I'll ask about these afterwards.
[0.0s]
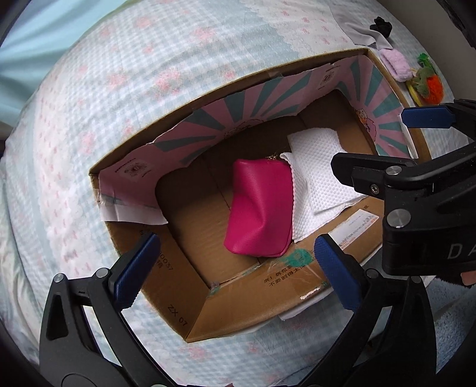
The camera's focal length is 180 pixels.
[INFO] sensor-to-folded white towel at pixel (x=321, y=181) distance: 19 centimeters
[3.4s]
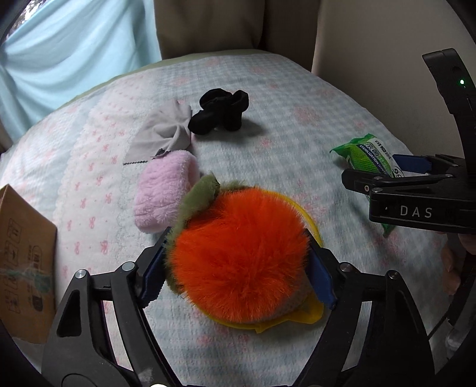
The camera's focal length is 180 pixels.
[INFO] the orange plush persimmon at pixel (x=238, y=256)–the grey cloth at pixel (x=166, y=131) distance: 20 centimeters
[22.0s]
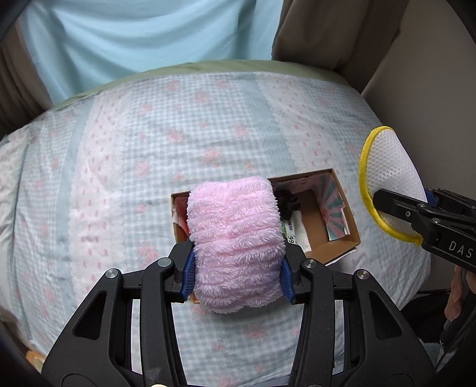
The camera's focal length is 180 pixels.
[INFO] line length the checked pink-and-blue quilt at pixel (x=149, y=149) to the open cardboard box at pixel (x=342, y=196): 45 centimeters
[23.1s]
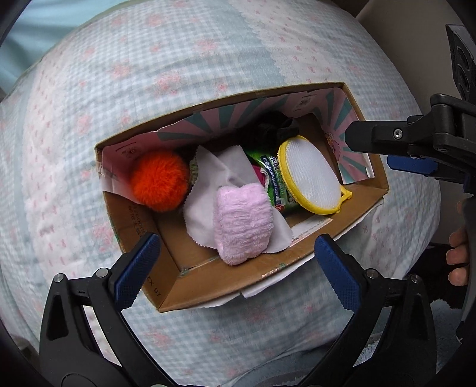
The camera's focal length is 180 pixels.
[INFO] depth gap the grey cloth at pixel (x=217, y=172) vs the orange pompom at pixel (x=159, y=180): 3 centimeters
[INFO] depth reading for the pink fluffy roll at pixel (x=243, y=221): 16 centimeters
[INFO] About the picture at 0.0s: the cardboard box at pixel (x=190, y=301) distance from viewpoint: 15 centimeters
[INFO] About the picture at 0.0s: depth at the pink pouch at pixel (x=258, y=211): 16 centimeters
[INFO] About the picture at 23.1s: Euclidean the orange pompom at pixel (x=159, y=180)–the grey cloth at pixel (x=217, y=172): 6 centimeters
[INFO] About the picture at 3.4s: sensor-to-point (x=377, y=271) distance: 11 centimeters
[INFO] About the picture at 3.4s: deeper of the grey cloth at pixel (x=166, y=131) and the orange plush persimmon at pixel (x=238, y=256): The grey cloth
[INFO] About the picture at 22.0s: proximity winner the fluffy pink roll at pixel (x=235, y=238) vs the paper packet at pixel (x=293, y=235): The fluffy pink roll
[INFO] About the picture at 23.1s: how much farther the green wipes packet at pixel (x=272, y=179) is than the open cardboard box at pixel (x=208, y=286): 6 centimeters
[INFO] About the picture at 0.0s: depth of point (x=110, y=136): 22 centimeters
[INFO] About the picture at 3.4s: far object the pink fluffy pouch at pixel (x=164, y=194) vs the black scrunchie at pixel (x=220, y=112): The black scrunchie
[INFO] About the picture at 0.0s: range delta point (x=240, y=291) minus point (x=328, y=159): -3 centimeters
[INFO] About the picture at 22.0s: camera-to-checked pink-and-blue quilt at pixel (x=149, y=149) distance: 41 centimeters
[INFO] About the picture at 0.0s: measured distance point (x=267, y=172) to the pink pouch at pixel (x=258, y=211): 4 centimeters
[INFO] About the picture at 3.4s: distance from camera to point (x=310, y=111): 25 centimeters
